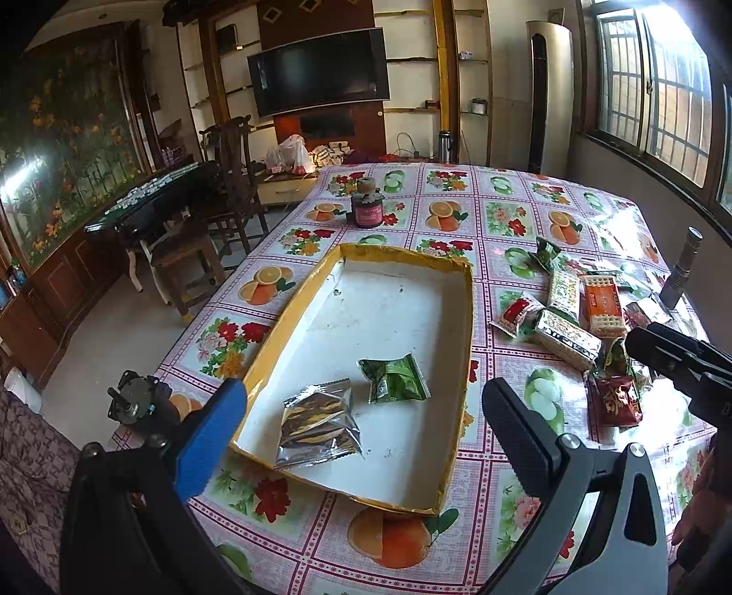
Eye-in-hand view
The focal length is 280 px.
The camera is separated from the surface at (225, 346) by 30.9 centimetres.
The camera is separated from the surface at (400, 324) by 32.2 centimetres.
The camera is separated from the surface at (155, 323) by 144.0 centimetres.
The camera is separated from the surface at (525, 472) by 6.4 centimetres.
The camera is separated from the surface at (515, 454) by 7.2 centimetres.
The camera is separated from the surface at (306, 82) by 181.0 centimetres.
